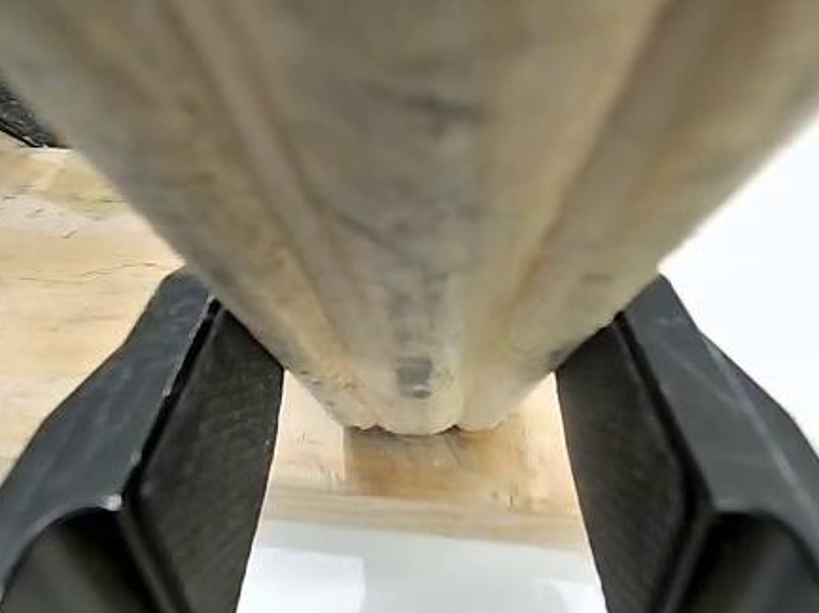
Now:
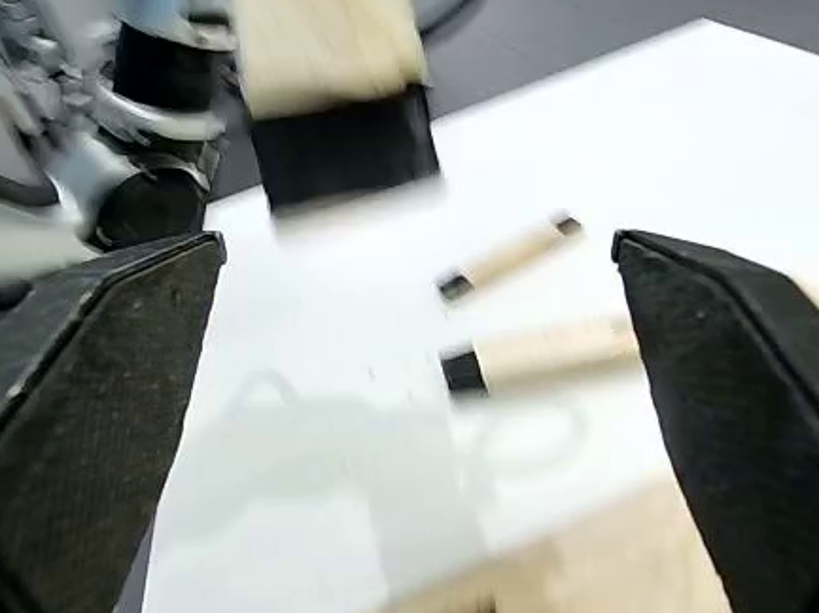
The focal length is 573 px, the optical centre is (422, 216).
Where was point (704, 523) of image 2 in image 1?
on the gripper
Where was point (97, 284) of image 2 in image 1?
on the gripper
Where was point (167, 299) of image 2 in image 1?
on the gripper
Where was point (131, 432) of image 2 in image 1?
on the gripper
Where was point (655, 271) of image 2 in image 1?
on the gripper
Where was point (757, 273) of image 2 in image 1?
on the gripper
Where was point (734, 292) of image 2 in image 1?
on the gripper
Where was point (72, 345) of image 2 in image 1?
on the gripper
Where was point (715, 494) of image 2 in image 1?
on the gripper
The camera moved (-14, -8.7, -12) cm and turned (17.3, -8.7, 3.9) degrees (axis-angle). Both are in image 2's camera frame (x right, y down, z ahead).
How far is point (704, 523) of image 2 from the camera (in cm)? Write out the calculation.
In image 1: it moves with the camera, so can't triangulate
Depth ≈ 7.3 cm
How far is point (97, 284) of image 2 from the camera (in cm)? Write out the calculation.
In image 1: it moves with the camera, so can't triangulate
Depth ≈ 6.9 cm
